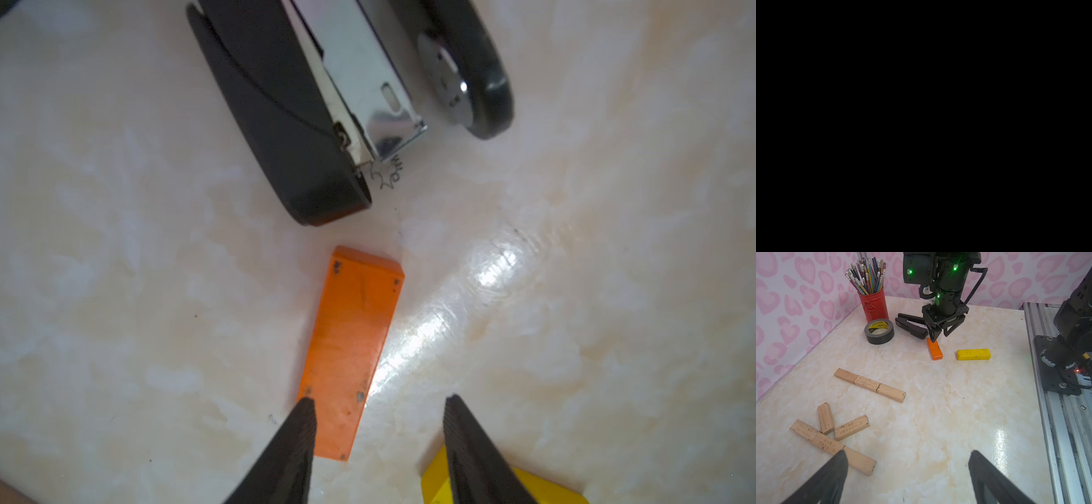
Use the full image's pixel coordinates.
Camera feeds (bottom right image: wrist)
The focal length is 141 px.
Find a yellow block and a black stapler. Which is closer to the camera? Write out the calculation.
Yellow block: pixel (973, 354), depth: about 41.2 cm
Black stapler: pixel (911, 324), depth: about 49.2 cm
Compare the depths: 41.2 < 49.2
Answer: yellow block
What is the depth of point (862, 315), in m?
0.626
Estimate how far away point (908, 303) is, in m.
0.646
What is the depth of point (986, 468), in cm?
7.5
